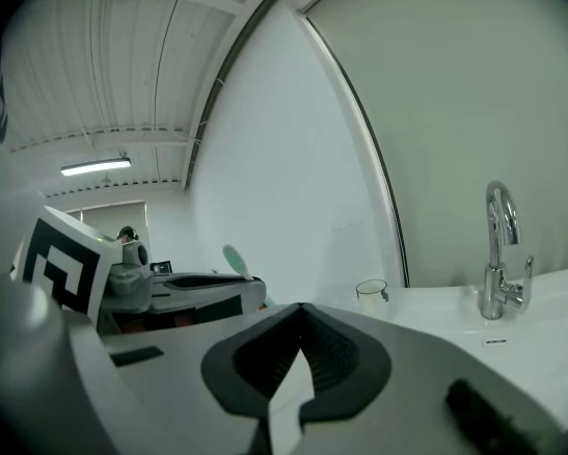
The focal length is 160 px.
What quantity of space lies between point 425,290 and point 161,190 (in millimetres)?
4365

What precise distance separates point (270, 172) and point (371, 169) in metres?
0.458

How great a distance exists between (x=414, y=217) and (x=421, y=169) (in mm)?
160

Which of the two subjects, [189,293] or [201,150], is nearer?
[189,293]

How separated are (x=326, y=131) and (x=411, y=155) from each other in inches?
11.77

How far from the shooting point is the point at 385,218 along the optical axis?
44.2 centimetres

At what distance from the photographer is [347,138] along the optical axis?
0.409 metres

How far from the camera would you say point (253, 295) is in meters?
0.133

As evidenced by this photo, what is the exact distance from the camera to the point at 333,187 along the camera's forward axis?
18.56 inches

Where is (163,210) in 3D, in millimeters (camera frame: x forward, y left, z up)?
(3064, 2676, 370)

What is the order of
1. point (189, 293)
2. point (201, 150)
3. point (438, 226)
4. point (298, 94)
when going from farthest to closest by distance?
1. point (201, 150)
2. point (298, 94)
3. point (438, 226)
4. point (189, 293)

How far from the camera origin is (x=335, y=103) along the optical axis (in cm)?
41.5

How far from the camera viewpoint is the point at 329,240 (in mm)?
509

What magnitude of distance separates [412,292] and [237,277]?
0.411 m

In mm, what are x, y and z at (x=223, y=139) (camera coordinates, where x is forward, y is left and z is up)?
(1228, 533, 755)

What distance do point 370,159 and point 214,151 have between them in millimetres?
1531

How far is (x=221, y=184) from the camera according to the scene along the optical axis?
1315 millimetres

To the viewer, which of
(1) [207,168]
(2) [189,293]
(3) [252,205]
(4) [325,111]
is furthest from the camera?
(1) [207,168]

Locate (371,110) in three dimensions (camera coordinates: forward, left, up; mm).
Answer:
(465, -327, 456)

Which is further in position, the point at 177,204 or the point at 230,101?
the point at 177,204

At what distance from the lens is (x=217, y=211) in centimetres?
148.2

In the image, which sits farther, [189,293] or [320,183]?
[320,183]

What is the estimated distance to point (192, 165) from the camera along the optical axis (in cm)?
268.3
